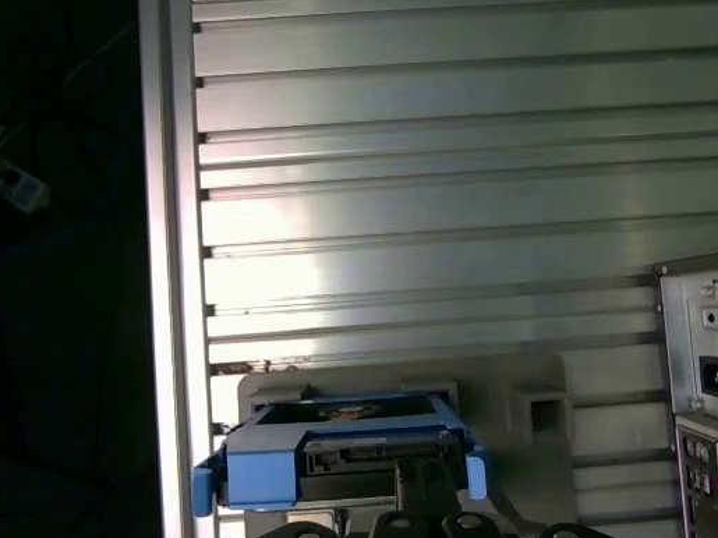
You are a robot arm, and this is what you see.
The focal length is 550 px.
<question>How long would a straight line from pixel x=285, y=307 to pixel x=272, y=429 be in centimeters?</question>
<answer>13.2 cm</answer>
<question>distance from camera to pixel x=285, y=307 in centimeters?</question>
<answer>37.4 cm</answer>
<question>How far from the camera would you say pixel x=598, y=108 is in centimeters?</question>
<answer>37.8 cm</answer>
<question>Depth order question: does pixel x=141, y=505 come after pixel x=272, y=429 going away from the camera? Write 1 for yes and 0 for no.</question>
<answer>1</answer>
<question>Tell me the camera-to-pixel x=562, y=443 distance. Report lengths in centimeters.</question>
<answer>35.7 cm</answer>
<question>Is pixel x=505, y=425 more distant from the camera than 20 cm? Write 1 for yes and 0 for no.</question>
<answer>1</answer>
